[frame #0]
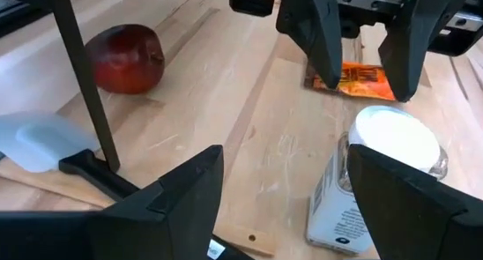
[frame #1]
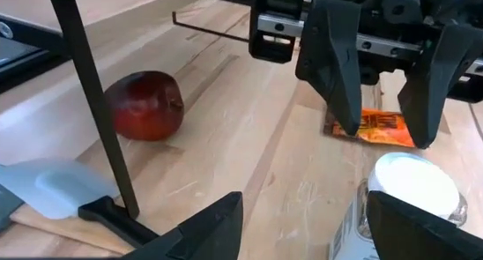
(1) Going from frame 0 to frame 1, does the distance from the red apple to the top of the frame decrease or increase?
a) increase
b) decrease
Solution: a
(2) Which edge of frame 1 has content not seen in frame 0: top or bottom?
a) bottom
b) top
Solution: b
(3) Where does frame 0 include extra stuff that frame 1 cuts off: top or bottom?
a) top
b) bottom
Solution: b
